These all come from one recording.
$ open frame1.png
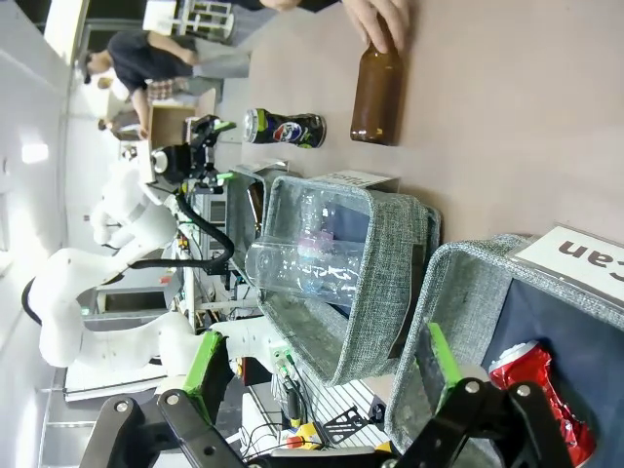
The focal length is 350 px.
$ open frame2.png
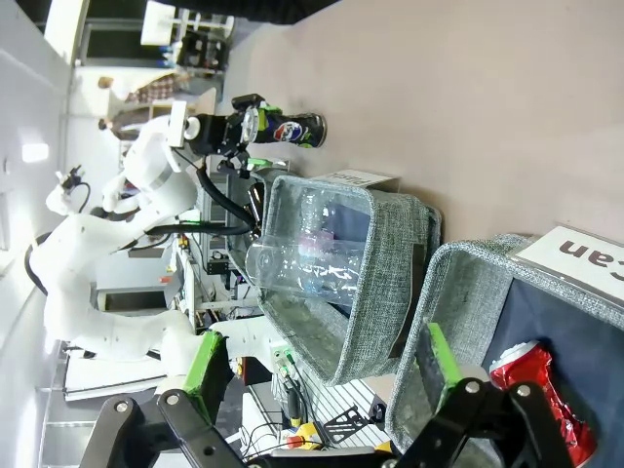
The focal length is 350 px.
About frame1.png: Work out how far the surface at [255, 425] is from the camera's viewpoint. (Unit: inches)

The camera is separated from the surface at [255, 425] by 44.3 inches.

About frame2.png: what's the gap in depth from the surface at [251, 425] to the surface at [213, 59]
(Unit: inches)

The surface at [213, 59] is farther from the camera than the surface at [251, 425] by 137.0 inches.

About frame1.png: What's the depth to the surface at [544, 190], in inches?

The surface at [544, 190] lies at roughly 10.3 inches from the camera.

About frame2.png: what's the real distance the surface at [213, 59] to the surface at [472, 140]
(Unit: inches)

A string stretched from the surface at [213, 59] to the surface at [472, 140] would measure 207.8 inches.

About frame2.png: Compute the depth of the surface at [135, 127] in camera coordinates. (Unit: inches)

The surface at [135, 127] appears at a camera distance of 173.8 inches.

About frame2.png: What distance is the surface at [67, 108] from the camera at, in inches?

By my estimate, the surface at [67, 108] is 158.3 inches from the camera.

